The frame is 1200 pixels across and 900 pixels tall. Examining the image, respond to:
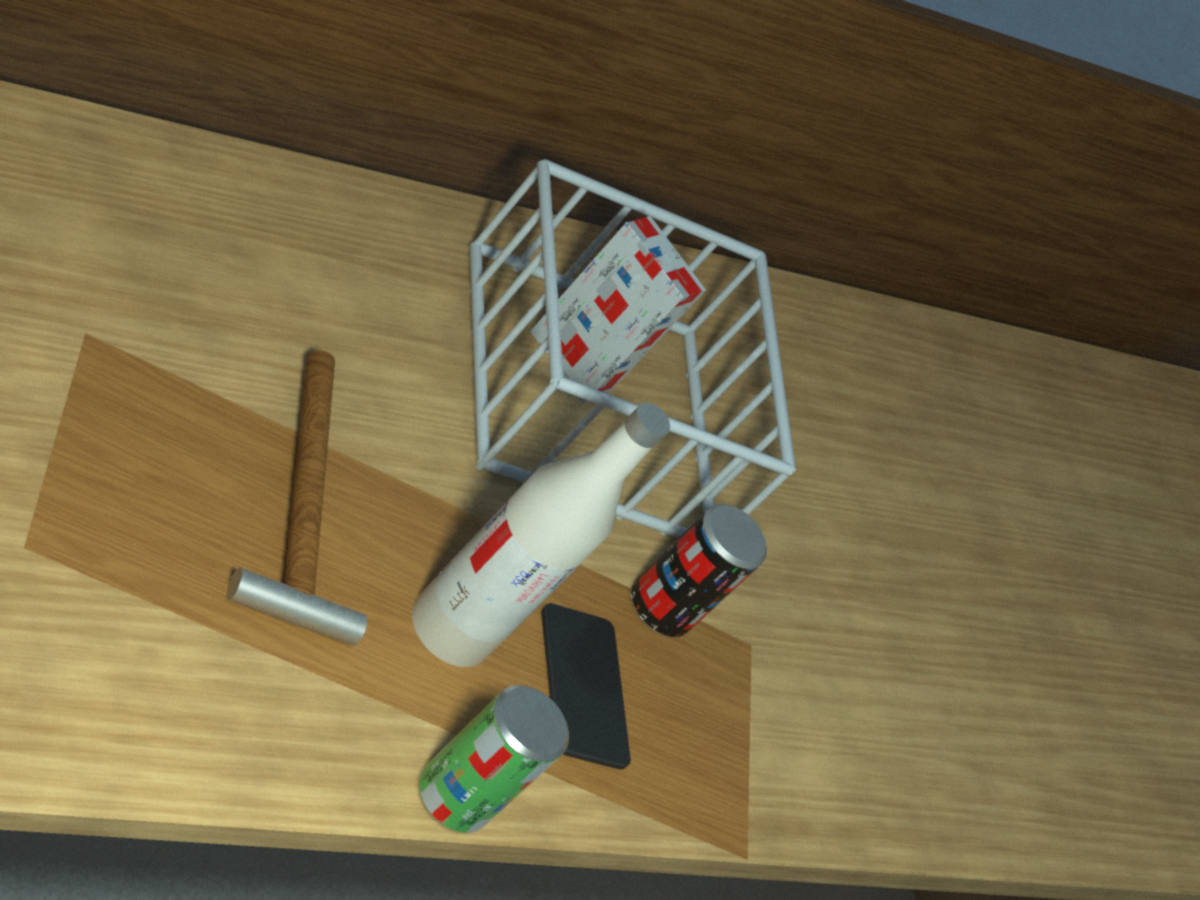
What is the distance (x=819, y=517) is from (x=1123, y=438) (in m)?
0.551

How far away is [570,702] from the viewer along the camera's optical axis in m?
2.118

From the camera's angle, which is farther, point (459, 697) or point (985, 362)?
point (985, 362)

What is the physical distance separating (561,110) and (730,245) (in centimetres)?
22.6

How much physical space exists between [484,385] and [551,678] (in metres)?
0.302

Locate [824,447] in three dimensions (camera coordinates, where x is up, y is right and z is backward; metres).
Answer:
(0.002, 0.224, -2.538)

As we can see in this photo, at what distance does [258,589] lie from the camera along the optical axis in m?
1.976

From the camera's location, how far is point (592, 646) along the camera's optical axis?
2172 millimetres

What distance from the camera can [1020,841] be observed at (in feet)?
7.715

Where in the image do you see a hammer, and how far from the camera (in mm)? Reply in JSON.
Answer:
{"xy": [304, 526], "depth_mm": 2043}

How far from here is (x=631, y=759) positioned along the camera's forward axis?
2.131m

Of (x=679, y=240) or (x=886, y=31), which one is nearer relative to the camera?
(x=886, y=31)

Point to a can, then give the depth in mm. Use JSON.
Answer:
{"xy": [493, 759], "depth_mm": 1912}

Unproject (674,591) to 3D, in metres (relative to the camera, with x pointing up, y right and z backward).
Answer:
(-0.122, 0.064, -2.201)

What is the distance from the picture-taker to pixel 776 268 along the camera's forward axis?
9.158ft

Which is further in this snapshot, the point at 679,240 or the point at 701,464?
the point at 679,240

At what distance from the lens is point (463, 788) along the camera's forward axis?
194.0 cm

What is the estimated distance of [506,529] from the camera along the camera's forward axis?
6.525 ft

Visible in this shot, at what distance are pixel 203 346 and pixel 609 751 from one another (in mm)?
479
